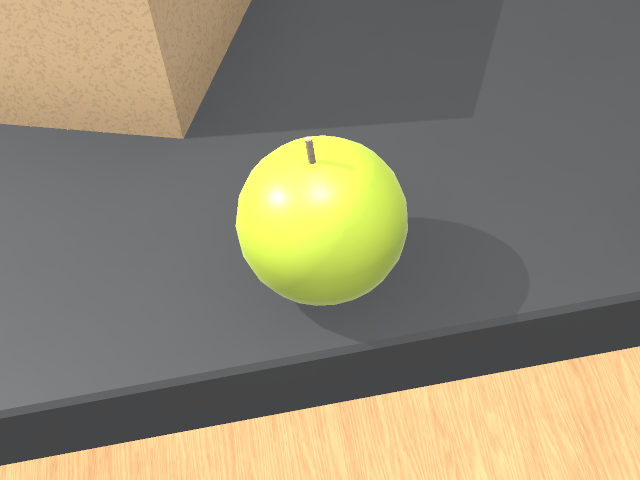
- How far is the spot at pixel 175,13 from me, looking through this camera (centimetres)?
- around 50.3 cm
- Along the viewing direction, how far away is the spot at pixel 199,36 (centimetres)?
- around 53.0 cm
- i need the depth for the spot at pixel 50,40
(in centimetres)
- around 50.3 cm
